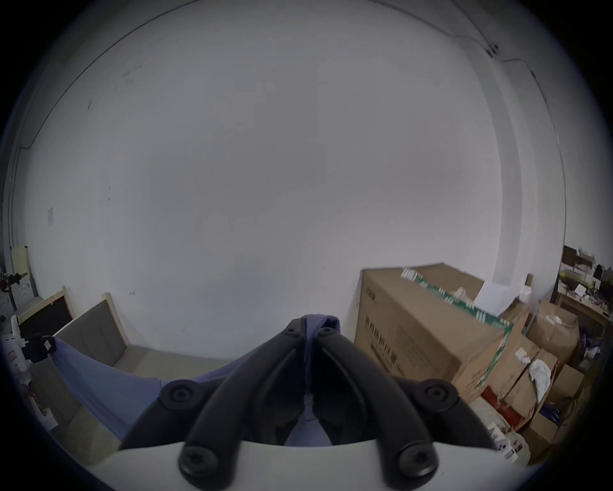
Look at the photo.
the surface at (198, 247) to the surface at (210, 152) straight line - 42 cm
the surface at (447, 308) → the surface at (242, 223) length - 83 cm
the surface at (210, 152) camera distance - 65 cm
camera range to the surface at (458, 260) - 93 cm
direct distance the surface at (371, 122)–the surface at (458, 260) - 102 cm
